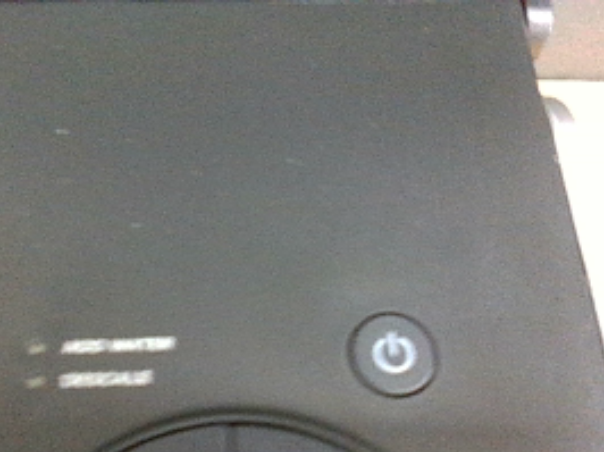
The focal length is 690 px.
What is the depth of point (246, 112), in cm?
11.3
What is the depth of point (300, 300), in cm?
10.1
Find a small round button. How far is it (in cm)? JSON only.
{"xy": [391, 350], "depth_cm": 9.8}
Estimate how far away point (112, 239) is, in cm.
10.4
